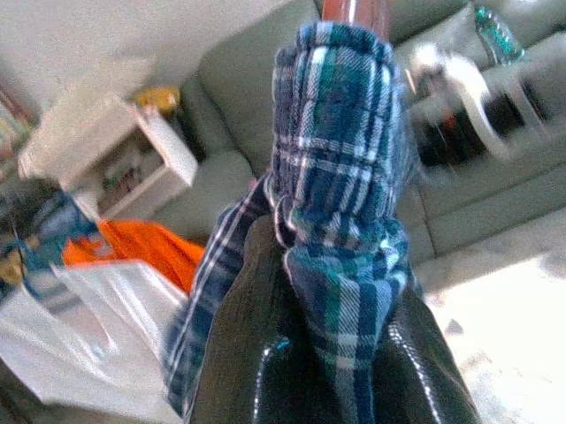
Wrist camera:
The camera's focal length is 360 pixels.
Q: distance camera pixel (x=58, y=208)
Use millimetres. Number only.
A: 1060
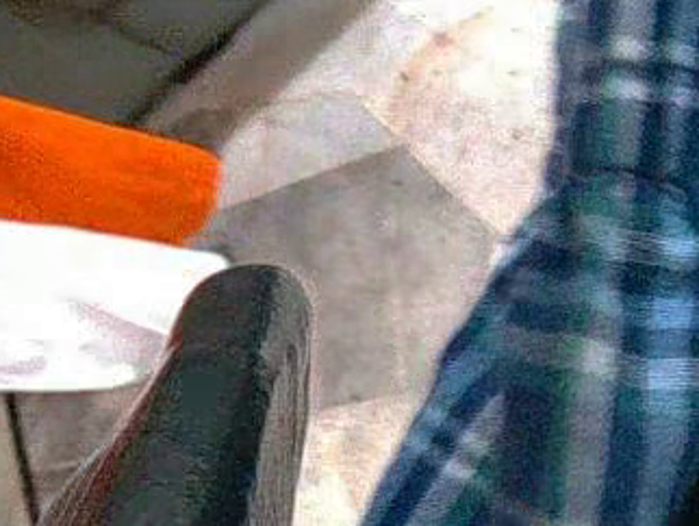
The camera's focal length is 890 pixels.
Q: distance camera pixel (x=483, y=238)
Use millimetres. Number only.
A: 877
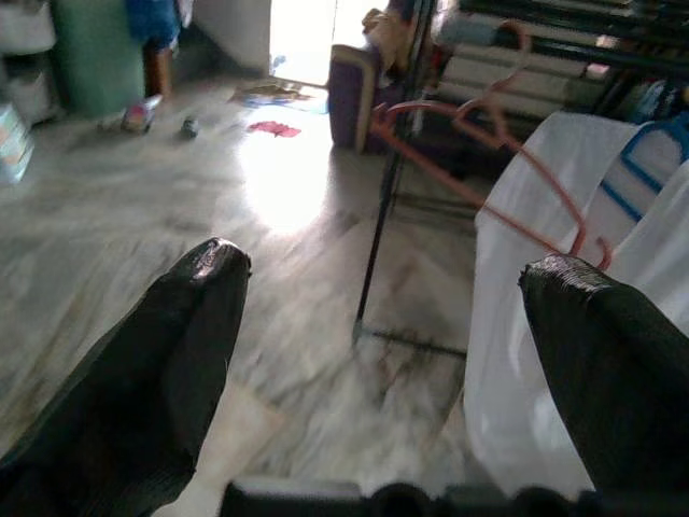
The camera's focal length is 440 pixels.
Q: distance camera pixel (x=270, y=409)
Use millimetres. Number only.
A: 892
